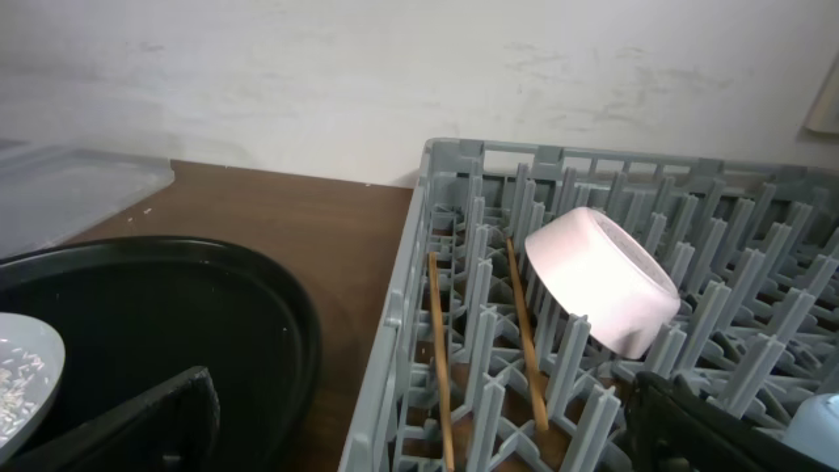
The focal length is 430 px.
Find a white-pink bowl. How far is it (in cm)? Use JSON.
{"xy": [607, 281], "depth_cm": 27.6}
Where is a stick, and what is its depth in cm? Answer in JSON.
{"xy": [441, 361], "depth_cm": 30.6}
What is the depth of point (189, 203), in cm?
57.4
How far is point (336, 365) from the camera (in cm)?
33.7
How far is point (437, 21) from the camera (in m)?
0.539
